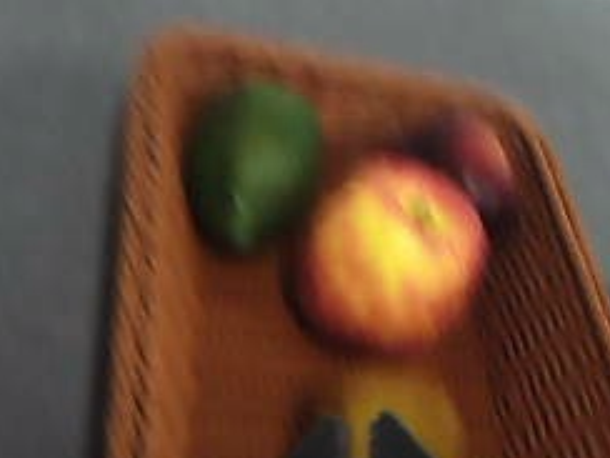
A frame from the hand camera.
**How wide is the red-yellow apple at <391, 249>, so I know how far to open the claw (centimetres)? Return JSON.**
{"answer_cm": 7.0}

**The dark purple fruit at <476, 153> from the green fruit at <253, 163>, distance (centimetres)? Return JSON.**
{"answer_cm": 9.6}

**Depth to the red-yellow apple at <391, 249>, please. Measure in centimetres. Return JSON.**
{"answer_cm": 41.5}

